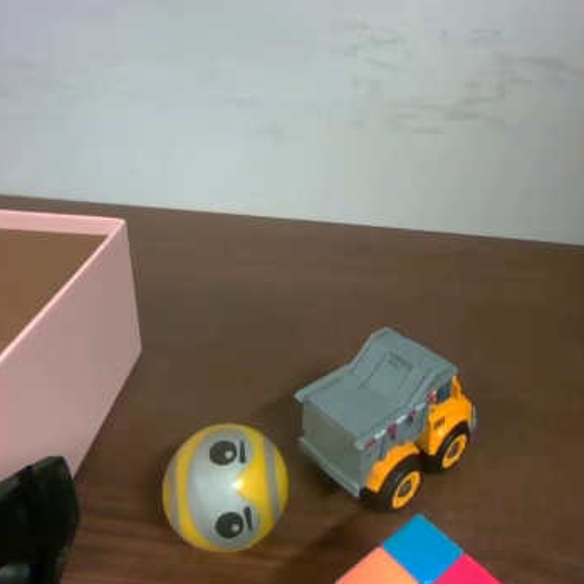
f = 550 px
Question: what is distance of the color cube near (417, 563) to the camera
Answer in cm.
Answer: The z-distance from the camera to the color cube near (417, 563) is 21.2 centimeters.

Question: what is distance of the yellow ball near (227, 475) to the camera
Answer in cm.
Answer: The z-distance from the camera to the yellow ball near (227, 475) is 23.7 centimeters.

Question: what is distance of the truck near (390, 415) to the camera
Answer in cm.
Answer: The z-distance from the camera to the truck near (390, 415) is 26.3 centimeters.

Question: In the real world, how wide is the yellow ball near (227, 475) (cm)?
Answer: For the yellow ball near (227, 475), the width is 5.6 centimeters.

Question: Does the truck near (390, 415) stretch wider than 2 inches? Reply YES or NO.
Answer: YES

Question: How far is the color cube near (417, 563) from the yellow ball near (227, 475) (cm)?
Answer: In the real scene, the color cube near (417, 563) and the yellow ball near (227, 475) are separated by 8.7 centimeters, point to point.

